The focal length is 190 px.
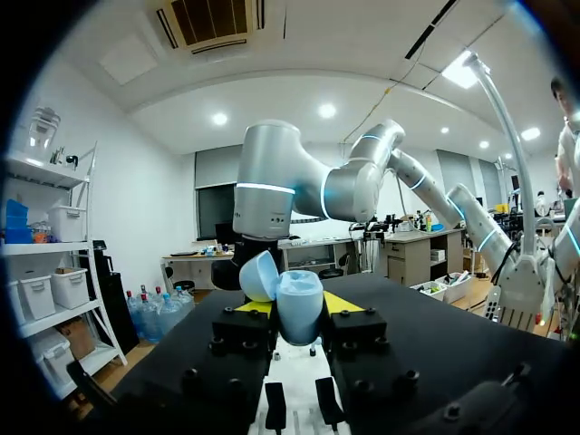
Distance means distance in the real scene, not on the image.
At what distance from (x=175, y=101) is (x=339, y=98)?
1.893m

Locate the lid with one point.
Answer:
[260,276]

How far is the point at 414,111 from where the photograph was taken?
2020 mm

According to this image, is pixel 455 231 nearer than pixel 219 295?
No

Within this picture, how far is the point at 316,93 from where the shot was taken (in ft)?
5.941

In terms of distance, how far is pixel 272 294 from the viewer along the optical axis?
0.337 ft

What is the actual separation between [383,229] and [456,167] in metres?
3.332

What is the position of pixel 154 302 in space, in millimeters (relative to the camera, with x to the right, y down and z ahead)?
(-1299, 729, 1236)

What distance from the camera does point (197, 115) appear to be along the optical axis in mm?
1842

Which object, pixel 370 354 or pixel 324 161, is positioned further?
pixel 324 161

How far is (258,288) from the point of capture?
0.326 feet

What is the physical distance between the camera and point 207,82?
1.385 metres

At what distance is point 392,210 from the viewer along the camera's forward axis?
309.4cm

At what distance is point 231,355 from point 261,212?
223 millimetres

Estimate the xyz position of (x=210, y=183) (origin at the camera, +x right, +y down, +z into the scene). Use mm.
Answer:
(-1526, -654, 3014)

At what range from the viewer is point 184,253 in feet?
7.899

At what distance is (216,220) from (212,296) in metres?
2.687
